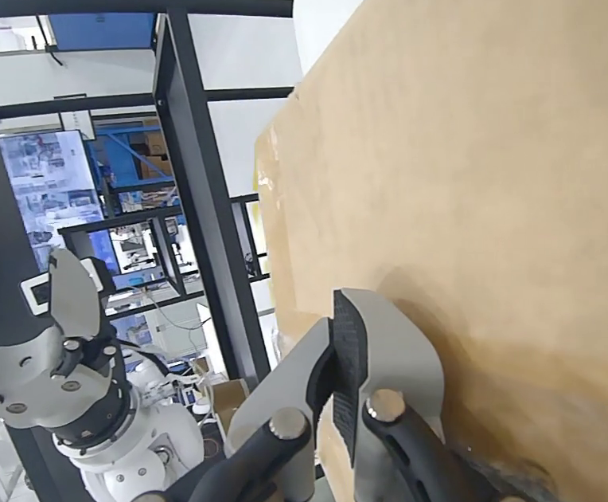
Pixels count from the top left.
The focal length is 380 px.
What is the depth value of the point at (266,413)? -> Approximately 3.4in
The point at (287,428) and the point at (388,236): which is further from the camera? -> The point at (388,236)
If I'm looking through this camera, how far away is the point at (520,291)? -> Approximately 2.6in
